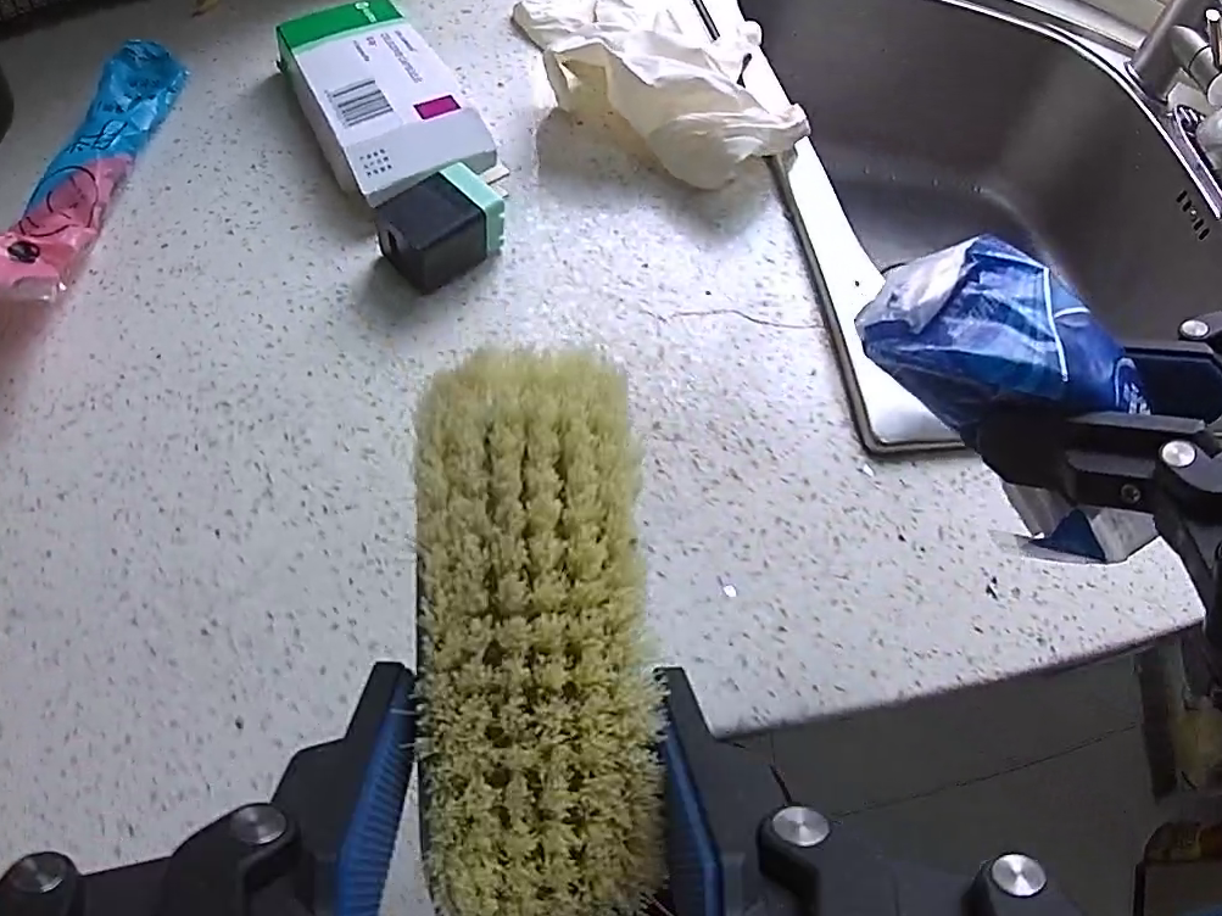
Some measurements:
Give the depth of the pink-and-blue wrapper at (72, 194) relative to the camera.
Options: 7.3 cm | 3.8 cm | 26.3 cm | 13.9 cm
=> 26.3 cm
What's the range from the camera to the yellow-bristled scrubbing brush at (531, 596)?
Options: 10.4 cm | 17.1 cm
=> 10.4 cm
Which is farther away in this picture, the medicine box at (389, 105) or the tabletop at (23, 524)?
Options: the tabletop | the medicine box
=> the medicine box
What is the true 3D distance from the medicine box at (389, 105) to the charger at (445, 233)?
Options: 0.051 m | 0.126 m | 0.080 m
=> 0.080 m
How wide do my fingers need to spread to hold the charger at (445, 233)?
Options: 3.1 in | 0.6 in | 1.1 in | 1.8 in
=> 1.8 in
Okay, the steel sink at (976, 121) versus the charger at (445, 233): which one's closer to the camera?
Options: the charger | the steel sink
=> the charger
